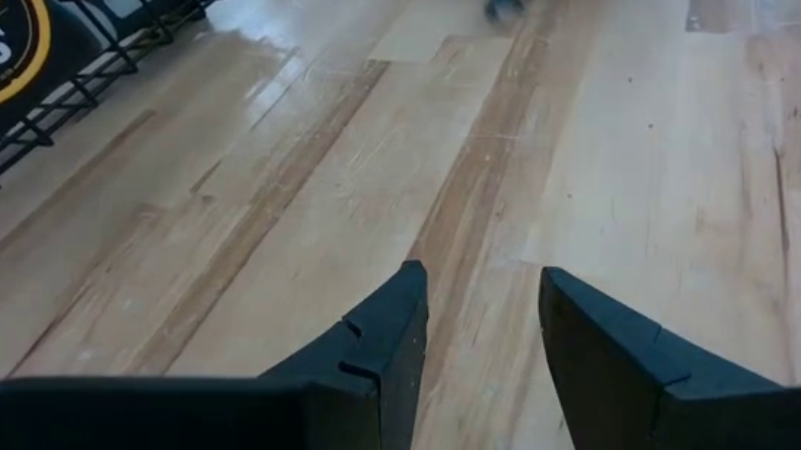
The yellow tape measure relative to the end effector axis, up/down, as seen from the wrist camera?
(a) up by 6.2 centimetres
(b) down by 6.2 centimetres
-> a
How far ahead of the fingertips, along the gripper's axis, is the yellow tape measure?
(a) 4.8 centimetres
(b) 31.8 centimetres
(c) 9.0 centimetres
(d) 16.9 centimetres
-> c
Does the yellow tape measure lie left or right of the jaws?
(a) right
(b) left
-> b
